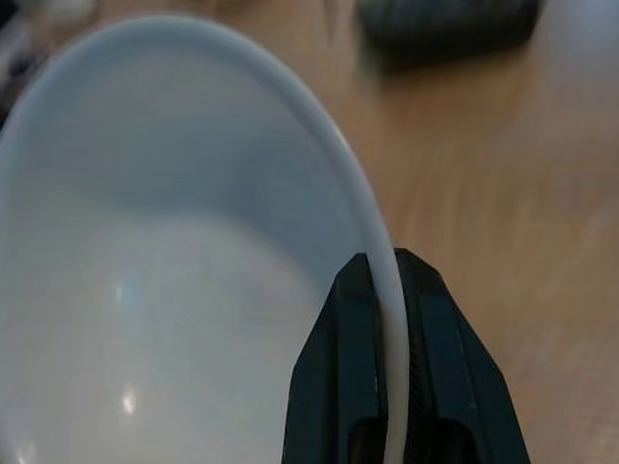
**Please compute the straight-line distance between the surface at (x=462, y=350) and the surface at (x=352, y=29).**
In the real scene, the surface at (x=462, y=350) and the surface at (x=352, y=29) are separated by 24.2 centimeters, point to point.

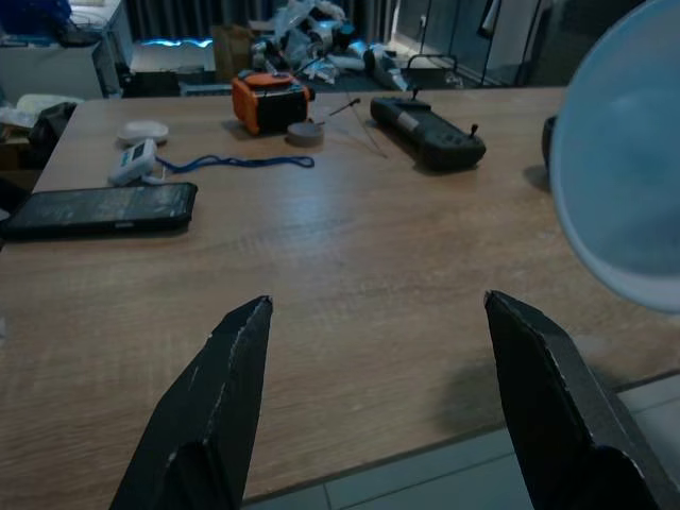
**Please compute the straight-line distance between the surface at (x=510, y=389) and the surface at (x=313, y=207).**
In the real scene, the surface at (x=510, y=389) and the surface at (x=313, y=207) are separated by 37.5 centimeters, point to point.

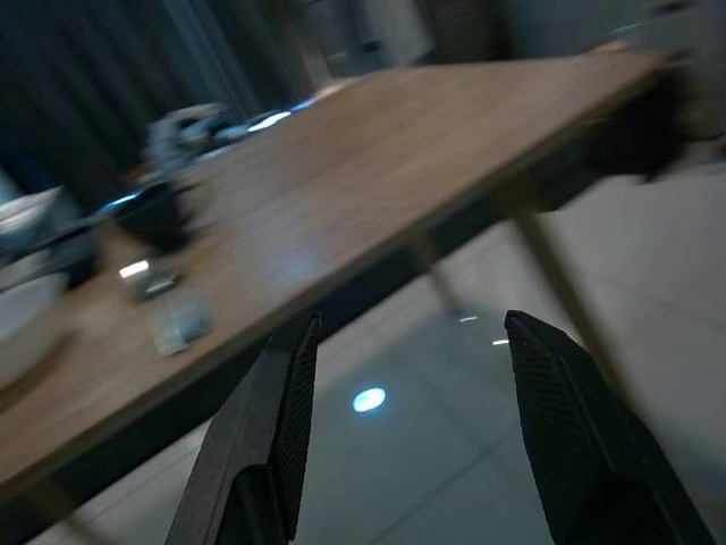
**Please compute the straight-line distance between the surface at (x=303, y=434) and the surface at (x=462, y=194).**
In the real scene, the surface at (x=303, y=434) and the surface at (x=462, y=194) are separated by 33.8 centimeters, point to point.

